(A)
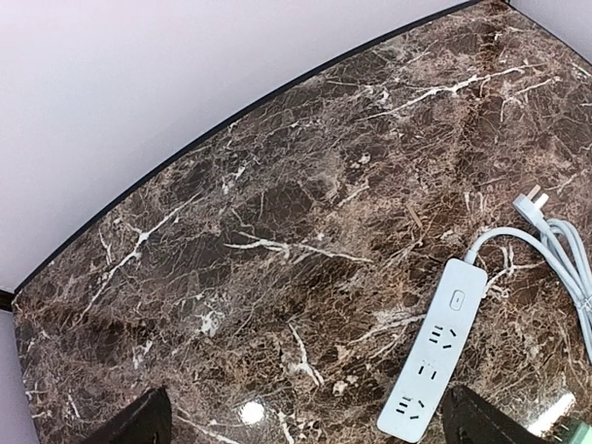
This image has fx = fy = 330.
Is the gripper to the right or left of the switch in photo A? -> Left.
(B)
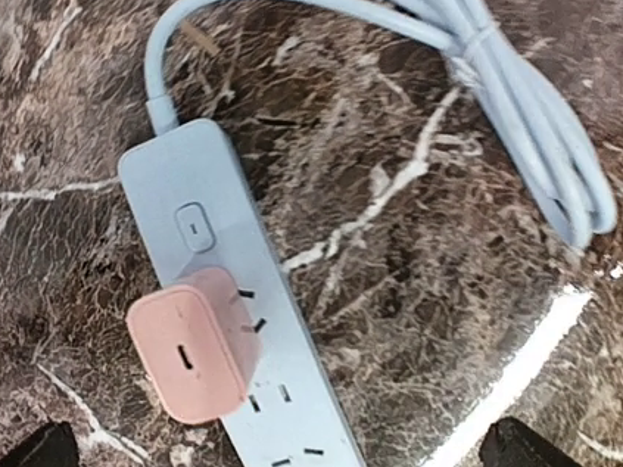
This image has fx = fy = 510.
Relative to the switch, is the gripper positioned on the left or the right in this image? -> Right.
